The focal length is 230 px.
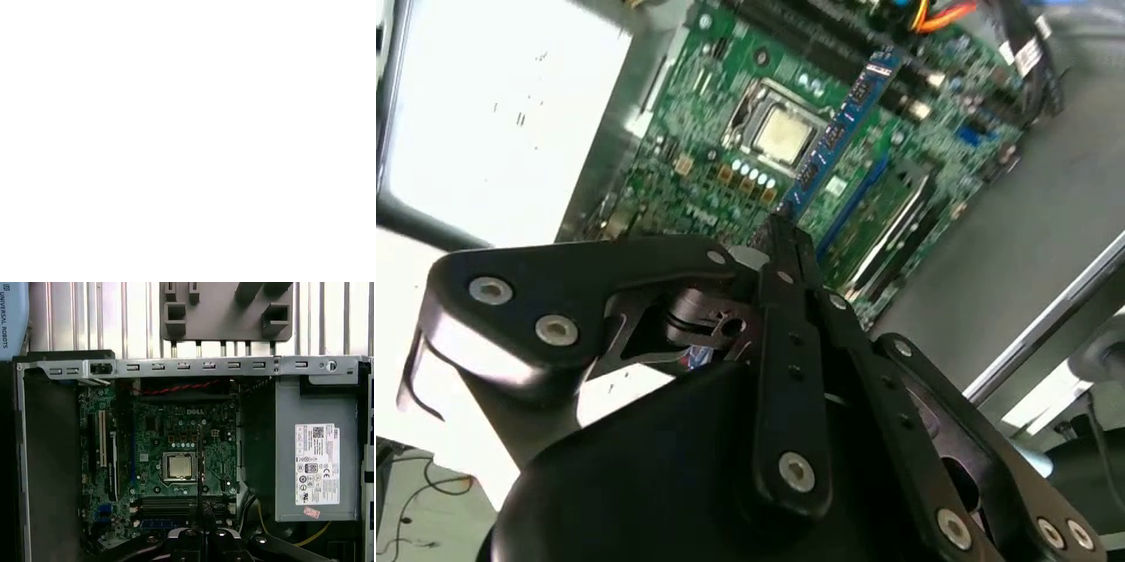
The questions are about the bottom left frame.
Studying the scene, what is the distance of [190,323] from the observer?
0.363 meters

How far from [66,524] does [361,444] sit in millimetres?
366

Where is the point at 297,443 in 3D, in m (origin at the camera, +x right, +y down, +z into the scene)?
(0.106, 0.017, 0.219)

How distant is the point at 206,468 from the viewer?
0.364 m

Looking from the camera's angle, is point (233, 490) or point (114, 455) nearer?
point (114, 455)

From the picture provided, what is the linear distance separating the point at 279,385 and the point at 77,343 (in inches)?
12.49

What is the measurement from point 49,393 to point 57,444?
68 mm

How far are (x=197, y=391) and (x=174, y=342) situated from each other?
0.184 meters

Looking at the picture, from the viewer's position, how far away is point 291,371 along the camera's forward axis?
8.00 inches

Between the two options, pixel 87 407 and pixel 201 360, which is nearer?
pixel 201 360

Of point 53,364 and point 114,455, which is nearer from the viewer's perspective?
point 53,364

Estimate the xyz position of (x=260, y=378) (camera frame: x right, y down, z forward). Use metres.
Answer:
(0.084, -0.053, 0.262)

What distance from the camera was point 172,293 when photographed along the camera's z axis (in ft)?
1.114

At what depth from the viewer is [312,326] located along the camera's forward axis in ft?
1.203

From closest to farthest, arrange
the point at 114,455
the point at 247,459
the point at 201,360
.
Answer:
the point at 201,360
the point at 114,455
the point at 247,459

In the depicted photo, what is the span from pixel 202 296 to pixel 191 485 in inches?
11.69

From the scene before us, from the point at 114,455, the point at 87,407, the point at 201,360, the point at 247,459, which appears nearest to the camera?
the point at 201,360

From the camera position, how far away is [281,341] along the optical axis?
368 mm

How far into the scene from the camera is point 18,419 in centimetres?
21.0

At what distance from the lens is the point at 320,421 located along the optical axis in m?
0.218

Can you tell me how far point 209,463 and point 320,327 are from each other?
0.281 m

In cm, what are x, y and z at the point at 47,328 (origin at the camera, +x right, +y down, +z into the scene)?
(-22.4, -15.6, 36.8)

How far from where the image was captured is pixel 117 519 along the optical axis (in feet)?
1.199
